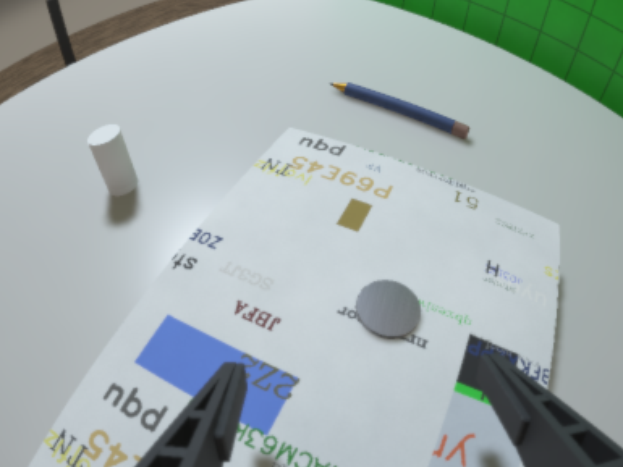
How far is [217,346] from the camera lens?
5.16 inches

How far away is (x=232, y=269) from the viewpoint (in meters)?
0.154

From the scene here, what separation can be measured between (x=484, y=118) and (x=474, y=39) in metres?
0.225

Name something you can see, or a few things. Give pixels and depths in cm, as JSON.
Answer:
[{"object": "pen", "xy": [403, 109], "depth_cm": 27.7}, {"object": "cylinder", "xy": [114, 159], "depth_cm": 20.1}, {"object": "coin", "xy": [387, 309], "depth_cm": 14.0}, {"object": "book", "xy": [334, 414], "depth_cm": 11.6}]

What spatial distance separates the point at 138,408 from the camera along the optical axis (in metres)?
0.114

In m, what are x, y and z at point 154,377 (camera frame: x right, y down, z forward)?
(-0.055, 0.049, 0.122)

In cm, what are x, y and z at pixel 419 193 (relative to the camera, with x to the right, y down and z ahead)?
(5.3, -2.1, 18.7)

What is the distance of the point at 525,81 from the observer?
36.2cm

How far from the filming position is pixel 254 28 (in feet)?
1.361

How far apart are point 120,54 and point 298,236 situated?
1.219 ft

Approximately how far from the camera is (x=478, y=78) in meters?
0.348

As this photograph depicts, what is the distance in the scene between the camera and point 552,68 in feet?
1.417

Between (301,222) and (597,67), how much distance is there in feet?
1.564

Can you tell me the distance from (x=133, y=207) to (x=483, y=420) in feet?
0.679

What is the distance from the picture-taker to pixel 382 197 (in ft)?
0.602
